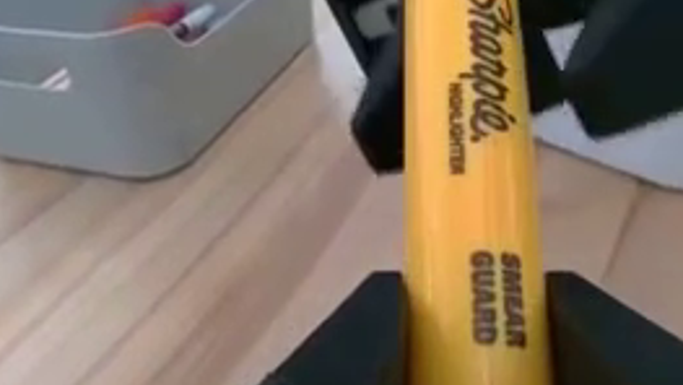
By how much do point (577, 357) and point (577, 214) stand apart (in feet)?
0.928

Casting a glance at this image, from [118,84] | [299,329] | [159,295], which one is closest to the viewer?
[299,329]

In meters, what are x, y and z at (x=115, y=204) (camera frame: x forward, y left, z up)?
(0.411, 0.107, -0.005)

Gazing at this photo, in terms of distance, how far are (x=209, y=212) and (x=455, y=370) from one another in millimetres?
311

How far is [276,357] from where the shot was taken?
31.4 cm

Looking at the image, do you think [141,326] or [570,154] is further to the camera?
[570,154]

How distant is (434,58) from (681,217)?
26.7cm

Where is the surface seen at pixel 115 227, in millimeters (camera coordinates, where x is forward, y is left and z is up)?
(395, 103, -16)

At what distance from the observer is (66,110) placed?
40.8cm

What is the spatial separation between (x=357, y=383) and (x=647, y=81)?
7.9 cm

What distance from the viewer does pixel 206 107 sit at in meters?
0.428

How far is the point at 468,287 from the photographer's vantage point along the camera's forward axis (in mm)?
97

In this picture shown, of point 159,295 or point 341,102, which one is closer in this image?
point 159,295

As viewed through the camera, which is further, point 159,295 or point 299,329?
point 159,295

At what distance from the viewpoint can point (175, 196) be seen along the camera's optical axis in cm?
41.1

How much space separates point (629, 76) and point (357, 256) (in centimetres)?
23.5

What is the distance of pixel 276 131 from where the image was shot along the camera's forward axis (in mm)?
447

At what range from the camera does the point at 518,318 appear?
9.5cm

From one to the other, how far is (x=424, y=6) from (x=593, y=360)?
6.2cm

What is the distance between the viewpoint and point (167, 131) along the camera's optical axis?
0.410m

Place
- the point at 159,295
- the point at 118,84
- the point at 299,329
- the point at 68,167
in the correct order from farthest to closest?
the point at 68,167 → the point at 118,84 → the point at 159,295 → the point at 299,329

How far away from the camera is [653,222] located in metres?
0.346

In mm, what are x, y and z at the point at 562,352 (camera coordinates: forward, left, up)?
(91, -24, -17)
